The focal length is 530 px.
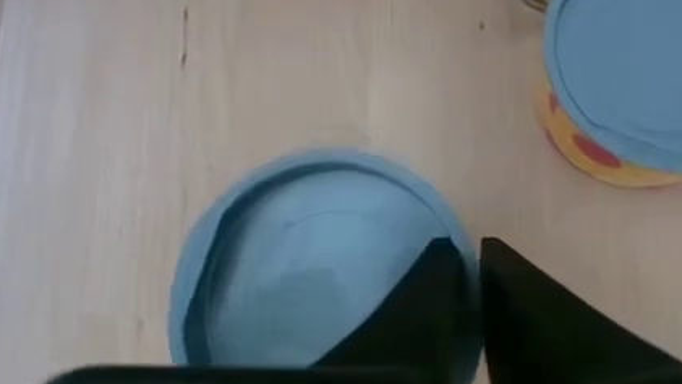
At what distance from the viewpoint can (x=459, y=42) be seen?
0.161 m

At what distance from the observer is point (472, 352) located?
9.6cm

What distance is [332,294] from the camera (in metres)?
0.106

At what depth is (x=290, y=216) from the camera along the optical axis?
110mm

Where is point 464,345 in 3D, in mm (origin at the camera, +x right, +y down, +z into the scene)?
(22, 28, 94)

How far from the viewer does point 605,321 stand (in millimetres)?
67

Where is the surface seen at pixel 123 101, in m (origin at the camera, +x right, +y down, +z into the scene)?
(-0.073, -0.031, 0.188)

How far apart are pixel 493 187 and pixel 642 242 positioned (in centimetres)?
4.5

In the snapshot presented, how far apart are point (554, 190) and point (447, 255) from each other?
70 millimetres

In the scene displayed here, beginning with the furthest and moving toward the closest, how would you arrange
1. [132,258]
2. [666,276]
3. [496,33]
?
1. [132,258]
2. [496,33]
3. [666,276]

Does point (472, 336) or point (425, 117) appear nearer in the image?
point (472, 336)

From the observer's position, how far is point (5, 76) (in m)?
0.201

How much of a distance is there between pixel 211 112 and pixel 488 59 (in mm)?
92

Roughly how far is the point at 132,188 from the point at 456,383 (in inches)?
5.17

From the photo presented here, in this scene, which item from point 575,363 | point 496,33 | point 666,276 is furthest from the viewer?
point 496,33

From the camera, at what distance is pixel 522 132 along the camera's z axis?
153 millimetres

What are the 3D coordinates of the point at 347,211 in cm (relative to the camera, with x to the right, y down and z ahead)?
(0.2, 0.4, 10.8)

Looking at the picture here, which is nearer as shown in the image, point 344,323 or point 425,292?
point 425,292

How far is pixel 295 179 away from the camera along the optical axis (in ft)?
0.365

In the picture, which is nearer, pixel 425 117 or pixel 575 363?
pixel 575 363

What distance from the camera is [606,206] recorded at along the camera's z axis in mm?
144

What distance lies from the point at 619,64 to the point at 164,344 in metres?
0.155

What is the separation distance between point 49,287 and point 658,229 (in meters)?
0.191
